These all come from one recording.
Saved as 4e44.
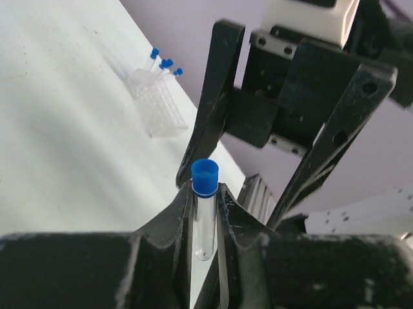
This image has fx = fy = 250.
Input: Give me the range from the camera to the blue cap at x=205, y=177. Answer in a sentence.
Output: In camera coordinates, the blue cap at x=205, y=177 has a depth of 115 millimetres.
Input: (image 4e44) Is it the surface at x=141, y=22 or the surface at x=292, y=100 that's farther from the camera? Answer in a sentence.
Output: Of the surface at x=141, y=22 and the surface at x=292, y=100, the one with the larger depth is the surface at x=141, y=22.
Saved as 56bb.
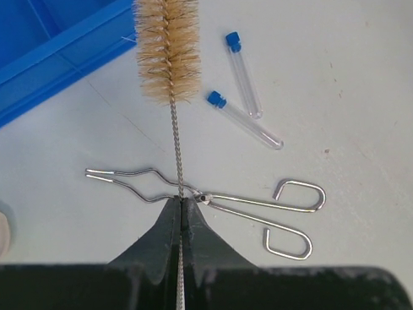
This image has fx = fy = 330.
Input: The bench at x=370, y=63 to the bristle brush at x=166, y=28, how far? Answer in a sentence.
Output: The straight-line distance between the bench at x=370, y=63 and the bristle brush at x=166, y=28 is 283 millimetres.
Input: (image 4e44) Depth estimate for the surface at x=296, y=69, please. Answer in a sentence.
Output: The surface at x=296, y=69 is at a depth of 177 millimetres.
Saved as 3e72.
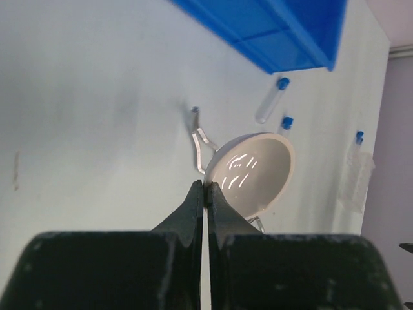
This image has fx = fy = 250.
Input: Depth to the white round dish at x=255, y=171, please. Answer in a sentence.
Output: The scene depth at the white round dish at x=255, y=171 is 165 millimetres.
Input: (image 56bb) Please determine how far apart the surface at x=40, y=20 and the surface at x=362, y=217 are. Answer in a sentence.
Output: The surface at x=40, y=20 and the surface at x=362, y=217 are 374 millimetres apart.
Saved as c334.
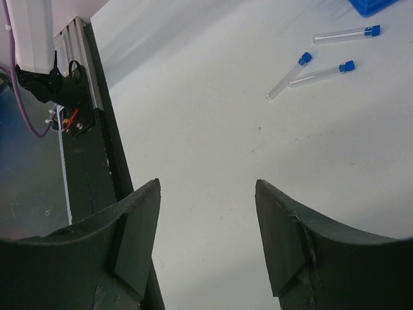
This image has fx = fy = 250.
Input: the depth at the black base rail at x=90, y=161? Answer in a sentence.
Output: Measured from the camera, the black base rail at x=90, y=161 is 526 millimetres away.
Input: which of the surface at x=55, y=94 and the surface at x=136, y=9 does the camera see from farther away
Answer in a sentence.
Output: Between the surface at x=55, y=94 and the surface at x=136, y=9, the greater distance from the camera belongs to the surface at x=136, y=9.
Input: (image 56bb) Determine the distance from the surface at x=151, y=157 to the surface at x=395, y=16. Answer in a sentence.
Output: The direct distance between the surface at x=151, y=157 and the surface at x=395, y=16 works out to 281 millimetres.
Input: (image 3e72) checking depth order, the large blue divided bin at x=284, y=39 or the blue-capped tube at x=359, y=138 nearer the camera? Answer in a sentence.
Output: From the camera's viewpoint, the closer of the large blue divided bin at x=284, y=39 and the blue-capped tube at x=359, y=138 is the large blue divided bin.
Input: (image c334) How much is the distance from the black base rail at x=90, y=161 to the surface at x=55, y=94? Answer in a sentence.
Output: The real-world distance between the black base rail at x=90, y=161 and the surface at x=55, y=94 is approximately 163 millimetres.
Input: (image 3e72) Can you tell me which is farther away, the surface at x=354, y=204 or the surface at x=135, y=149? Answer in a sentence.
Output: Between the surface at x=354, y=204 and the surface at x=135, y=149, the one lying at greater depth is the surface at x=354, y=204.
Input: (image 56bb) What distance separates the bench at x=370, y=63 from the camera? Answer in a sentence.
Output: The distance from the camera to the bench at x=370, y=63 is 339 millimetres.
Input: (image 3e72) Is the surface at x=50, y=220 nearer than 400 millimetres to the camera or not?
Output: Yes.
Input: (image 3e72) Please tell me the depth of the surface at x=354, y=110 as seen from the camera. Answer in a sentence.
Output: The distance between the lens and the surface at x=354, y=110 is 592 millimetres.
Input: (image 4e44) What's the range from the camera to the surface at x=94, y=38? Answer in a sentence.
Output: The depth of the surface at x=94, y=38 is 467 millimetres.
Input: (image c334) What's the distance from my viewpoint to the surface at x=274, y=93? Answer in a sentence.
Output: From the lens, the surface at x=274, y=93 is about 386 millimetres away.
